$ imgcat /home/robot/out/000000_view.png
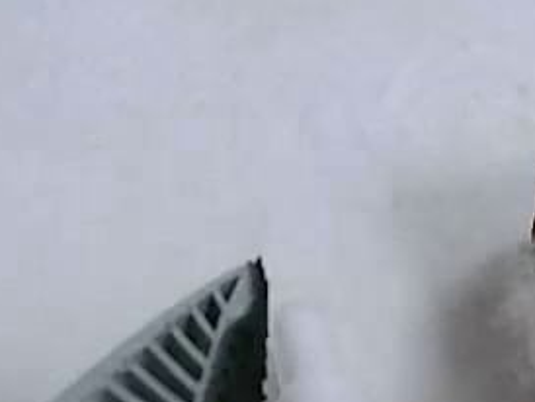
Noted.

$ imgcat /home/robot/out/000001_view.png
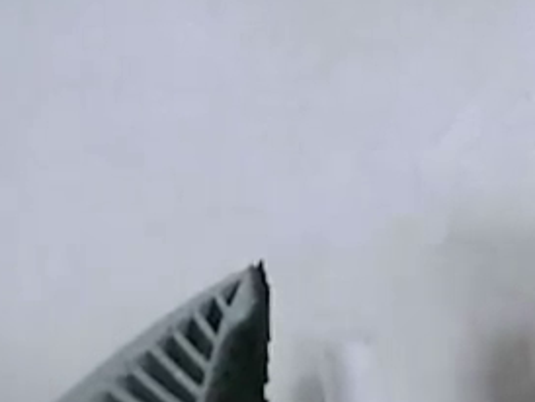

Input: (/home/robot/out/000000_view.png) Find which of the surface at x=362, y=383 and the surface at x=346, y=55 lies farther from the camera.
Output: the surface at x=346, y=55
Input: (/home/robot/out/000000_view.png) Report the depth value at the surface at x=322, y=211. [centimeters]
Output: around 25.9 cm
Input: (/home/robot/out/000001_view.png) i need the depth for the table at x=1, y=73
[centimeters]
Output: around 29.9 cm
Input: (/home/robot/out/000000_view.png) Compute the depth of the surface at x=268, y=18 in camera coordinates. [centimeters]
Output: around 29.8 cm
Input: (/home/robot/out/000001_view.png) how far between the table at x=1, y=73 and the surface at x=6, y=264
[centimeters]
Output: around 7.3 cm
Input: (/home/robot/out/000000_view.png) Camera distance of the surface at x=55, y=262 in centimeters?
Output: around 25.6 cm
